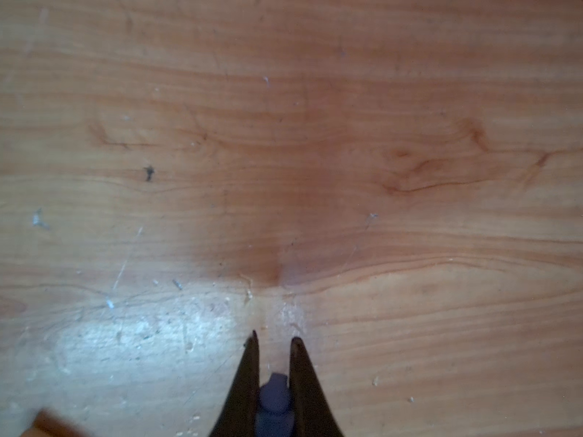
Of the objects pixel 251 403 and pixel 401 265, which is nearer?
pixel 251 403

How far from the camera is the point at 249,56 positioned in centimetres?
9.2

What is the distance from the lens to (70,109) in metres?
0.084

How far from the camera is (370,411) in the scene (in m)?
0.148

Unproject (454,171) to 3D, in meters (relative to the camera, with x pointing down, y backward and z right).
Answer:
(-0.021, -0.121, 0.076)

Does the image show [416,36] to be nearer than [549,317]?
Yes

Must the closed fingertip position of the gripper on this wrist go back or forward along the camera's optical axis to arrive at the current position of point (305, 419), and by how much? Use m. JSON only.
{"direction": "back", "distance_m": 0.034}

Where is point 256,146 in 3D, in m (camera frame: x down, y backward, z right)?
(-0.028, -0.100, -0.015)

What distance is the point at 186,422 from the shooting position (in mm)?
127

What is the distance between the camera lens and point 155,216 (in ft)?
0.325

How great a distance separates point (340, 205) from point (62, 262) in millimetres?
121

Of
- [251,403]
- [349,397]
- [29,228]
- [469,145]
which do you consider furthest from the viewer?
[349,397]

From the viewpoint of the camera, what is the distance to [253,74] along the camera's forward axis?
0.093 meters

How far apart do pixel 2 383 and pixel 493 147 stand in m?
0.248

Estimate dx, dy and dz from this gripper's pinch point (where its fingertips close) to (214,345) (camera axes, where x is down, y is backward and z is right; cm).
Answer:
(1.0, -2.3, -3.0)

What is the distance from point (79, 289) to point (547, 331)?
253 millimetres

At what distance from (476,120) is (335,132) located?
67 millimetres

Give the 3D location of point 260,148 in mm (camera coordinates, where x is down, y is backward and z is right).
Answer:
(-27, -101, -13)

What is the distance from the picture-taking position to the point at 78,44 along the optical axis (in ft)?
0.262

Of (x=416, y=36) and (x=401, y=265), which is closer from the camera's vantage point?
(x=416, y=36)

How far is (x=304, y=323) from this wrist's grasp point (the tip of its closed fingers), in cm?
3.3

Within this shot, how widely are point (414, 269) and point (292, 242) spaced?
0.216ft

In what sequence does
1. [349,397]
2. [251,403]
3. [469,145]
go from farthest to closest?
[349,397], [469,145], [251,403]

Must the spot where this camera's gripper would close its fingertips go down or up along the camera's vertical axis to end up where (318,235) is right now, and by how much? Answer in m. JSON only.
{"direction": "up", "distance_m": 0.040}

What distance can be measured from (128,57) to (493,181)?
168mm

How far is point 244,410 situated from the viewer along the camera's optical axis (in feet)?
0.206

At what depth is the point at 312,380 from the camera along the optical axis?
0.239 ft
